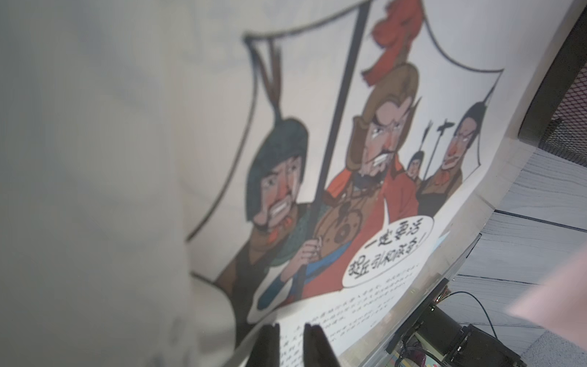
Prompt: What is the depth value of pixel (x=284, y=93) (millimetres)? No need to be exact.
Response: It's 51 millimetres away.

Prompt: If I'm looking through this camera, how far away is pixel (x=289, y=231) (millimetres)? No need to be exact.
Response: It's roughly 78 millimetres from the lens.

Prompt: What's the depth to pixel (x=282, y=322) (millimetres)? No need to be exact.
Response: About 104 millimetres from the camera.

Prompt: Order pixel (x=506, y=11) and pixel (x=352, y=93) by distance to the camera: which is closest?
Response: Pixel (x=352, y=93) sits closer.

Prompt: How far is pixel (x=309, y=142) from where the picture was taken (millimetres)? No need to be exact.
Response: Somewhere near 62 millimetres.

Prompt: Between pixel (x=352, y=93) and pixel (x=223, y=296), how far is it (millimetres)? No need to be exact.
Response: My estimate is 66 millimetres.

